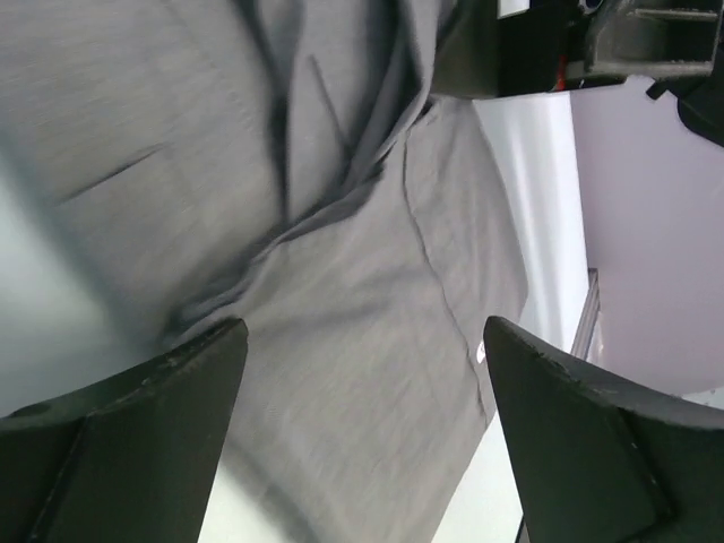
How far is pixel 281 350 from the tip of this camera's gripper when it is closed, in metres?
0.033

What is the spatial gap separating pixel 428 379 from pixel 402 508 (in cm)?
6.5

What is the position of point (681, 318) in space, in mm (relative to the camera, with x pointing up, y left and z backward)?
(-86, -525, -728)

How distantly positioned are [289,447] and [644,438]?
123 millimetres

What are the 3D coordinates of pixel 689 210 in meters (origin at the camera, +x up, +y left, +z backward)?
(0.081, -0.468, -0.636)

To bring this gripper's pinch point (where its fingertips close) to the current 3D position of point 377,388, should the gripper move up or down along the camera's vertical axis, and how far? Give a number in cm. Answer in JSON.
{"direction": "down", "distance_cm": 3.9}

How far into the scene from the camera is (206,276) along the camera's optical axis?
0.463 feet

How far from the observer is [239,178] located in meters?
0.151

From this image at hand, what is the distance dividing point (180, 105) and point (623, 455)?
14.0cm

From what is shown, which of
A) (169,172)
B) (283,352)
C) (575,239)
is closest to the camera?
(169,172)

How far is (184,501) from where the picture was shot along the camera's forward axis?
102 mm

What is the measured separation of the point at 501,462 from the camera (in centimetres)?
38.3

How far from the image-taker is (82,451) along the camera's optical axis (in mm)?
66

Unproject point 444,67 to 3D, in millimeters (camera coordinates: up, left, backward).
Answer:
(111, -44, -247)

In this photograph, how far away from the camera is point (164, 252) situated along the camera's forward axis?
129 mm

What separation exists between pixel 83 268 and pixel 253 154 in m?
0.068

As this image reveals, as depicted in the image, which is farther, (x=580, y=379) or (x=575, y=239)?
(x=575, y=239)

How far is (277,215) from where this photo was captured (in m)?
0.166

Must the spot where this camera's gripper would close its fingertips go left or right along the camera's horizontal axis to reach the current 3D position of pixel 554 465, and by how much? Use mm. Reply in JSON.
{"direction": "right", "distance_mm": 43}

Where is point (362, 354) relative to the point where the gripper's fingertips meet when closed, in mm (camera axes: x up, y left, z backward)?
(-21, 0, -48)

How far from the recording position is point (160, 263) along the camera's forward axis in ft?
0.420

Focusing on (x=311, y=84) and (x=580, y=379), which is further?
(x=311, y=84)

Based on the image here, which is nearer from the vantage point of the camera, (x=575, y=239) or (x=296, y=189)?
(x=296, y=189)

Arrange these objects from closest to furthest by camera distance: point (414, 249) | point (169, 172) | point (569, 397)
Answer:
point (569, 397), point (169, 172), point (414, 249)

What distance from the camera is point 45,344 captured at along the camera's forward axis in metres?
0.106

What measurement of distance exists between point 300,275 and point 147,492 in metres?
0.093

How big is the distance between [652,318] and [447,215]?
2.205 feet
